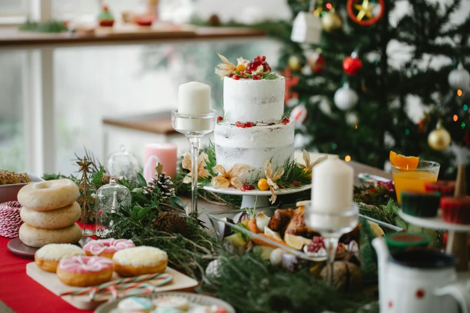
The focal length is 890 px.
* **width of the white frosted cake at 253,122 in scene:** 0.14m
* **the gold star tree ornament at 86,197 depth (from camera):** 1.66m
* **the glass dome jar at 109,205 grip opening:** 0.06m
